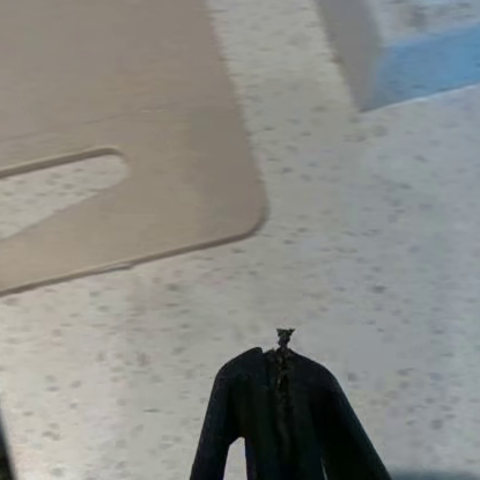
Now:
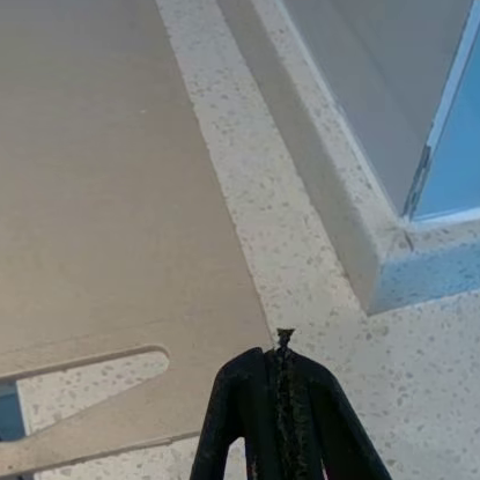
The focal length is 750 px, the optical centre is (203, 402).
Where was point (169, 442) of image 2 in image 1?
[129, 266]
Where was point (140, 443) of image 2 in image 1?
[95, 268]
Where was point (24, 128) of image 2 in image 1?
out of view
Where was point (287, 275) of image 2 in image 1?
[267, 59]
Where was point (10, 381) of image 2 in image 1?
out of view
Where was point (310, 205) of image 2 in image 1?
out of view
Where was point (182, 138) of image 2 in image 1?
out of view
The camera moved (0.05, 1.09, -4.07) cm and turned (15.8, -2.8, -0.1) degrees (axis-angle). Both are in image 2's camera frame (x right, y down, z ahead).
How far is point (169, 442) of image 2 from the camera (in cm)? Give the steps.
Match in image 1: (129, 266)
Lens distortion: small
With the camera's turn undone = (129, 266) rotated by (-15.8, 2.8, 0.1) degrees = (167, 475)
Shift in y = 475 − 442 = 33 px
Pixels from centre = 475 − 402 = 73 px
Depth = (focal length × move down − pixels from centre × move ahead) ÷ shift = (750 × 1.09 − 73 × (-4.07)) ÷ 33 = (817.5 − (-297.11)) ÷ 33 = 1114.61 ÷ 33 = 33.8 cm
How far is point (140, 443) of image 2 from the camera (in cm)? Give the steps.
Match in image 1: (95, 268)
Lens distortion: small
With the camera's turn undone = (95, 268) rotated by (-15.8, 2.8, 0.1) degrees = (133, 477)
Shift in y = 477 − 443 = 34 px
Pixels from centre = 477 − 402 = 75 px
Depth = (focal length × move down − pixels from centre × move ahead) ÷ shift = (750 × 1.09 − 75 × (-4.07)) ÷ 34 = (817.5 − (-305.25)) ÷ 34 = 1122.75 ÷ 34 = 33.0 cm
